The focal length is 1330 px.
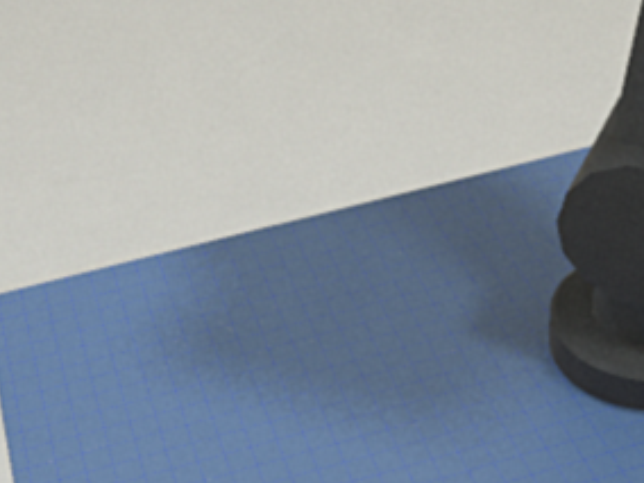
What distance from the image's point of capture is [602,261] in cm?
82.5

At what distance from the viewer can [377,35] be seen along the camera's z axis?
8.591ft

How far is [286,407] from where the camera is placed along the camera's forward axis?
0.907 m

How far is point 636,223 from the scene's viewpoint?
797 mm

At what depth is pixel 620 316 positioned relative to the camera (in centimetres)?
86.9
